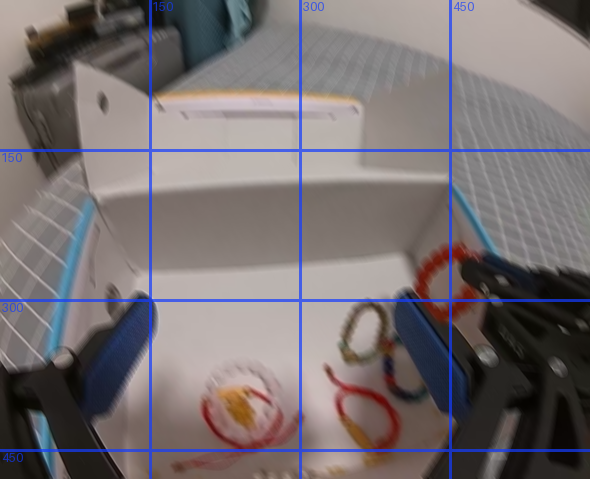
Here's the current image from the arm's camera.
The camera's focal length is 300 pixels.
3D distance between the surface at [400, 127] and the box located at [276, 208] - 21.9 cm
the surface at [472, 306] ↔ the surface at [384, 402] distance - 11.9 cm
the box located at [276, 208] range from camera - 24.8 cm
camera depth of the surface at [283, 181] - 22.7 cm
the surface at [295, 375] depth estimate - 24.8 cm
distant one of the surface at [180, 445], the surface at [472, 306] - the surface at [472, 306]
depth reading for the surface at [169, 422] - 20.4 cm
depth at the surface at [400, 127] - 35.0 cm
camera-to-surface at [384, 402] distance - 23.3 cm
